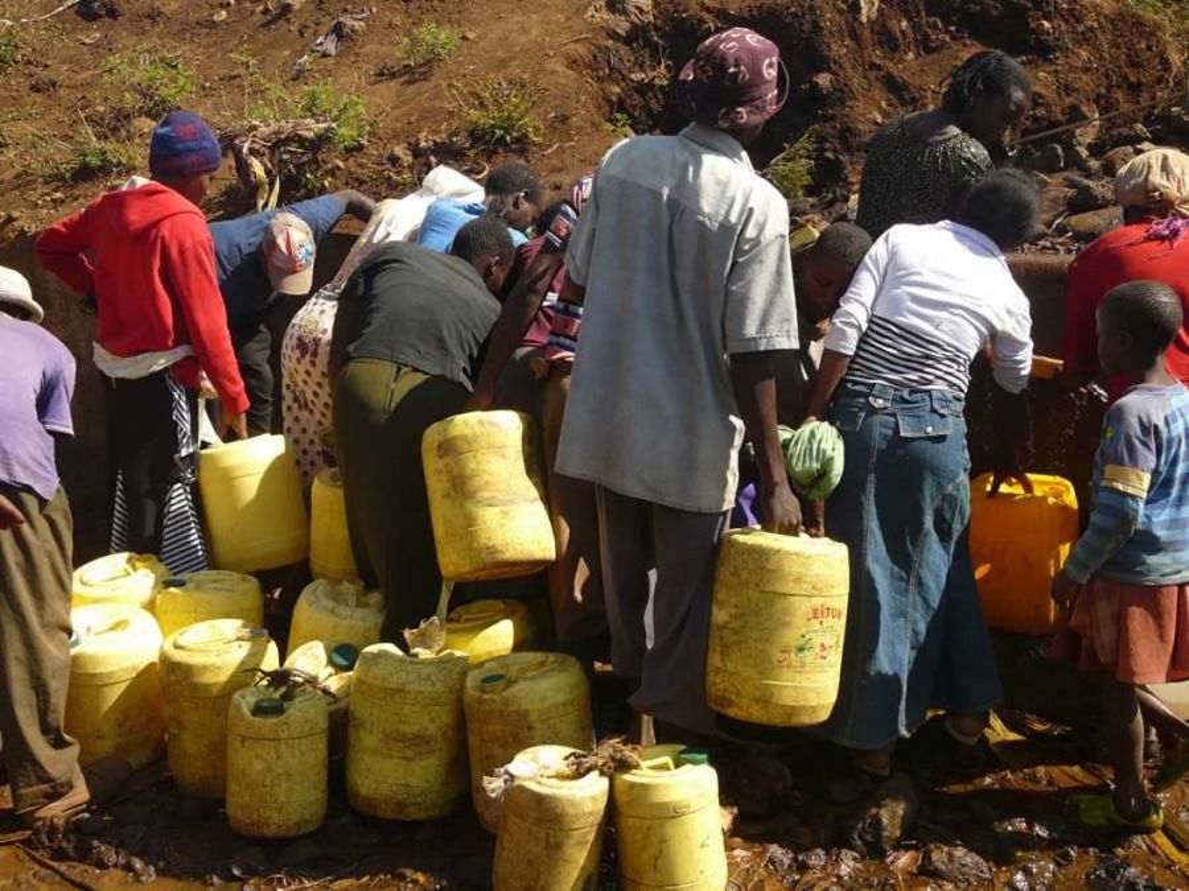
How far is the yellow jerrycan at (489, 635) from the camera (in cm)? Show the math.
Opposite edges: (444, 643), (531, 618)
Real size ≈ 30.9 cm
Size in the image = sqrt((531 - 444)^2 + (643 - 618)^2) = 91 px
Focal length ≈ 1410 px
Depth = focal length * real size / size in the image = 1410 * 30.9 / 91 = 478.8 cm
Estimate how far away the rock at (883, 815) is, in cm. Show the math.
Opposite edges: (913, 782), (854, 849)
Real size ≈ 27.1 cm
Size in the image = sqrt((913 - 854)^2 + (849 - 782)^2) = 89 px
Depth = focal length * real size / size in the image = 1410 * 27.1 / 89 = 429.3 cm
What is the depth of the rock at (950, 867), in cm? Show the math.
Opposite edges: (921, 851), (991, 881)
Real size ≈ 22.4 cm
Size in the image = sqrt((991 - 921)^2 + (881 - 851)^2) = 76 px
Depth = focal length * real size / size in the image = 1410 * 22.4 / 76 = 415.6 cm
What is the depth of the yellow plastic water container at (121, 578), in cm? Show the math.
Opposite edges: (73, 571), (168, 576)
Real size ≈ 35.4 cm
Size in the image = sqrt((168 - 73)^2 + (576 - 571)^2) = 95 px
Depth = focal length * real size / size in the image = 1410 * 35.4 / 95 = 525.4 cm
